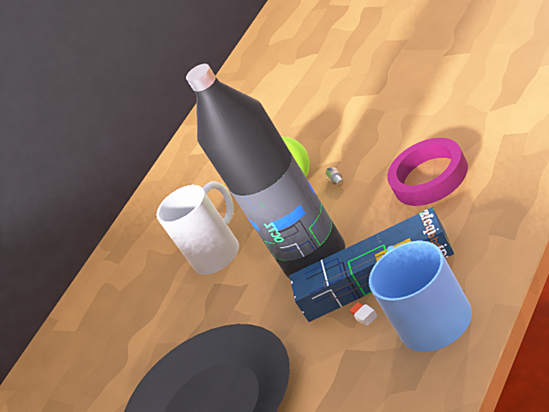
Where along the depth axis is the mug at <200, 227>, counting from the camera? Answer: 5 feet
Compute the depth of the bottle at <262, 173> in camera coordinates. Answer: 5 feet
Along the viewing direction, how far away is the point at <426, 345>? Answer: 4 feet
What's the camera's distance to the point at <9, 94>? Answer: 6 feet
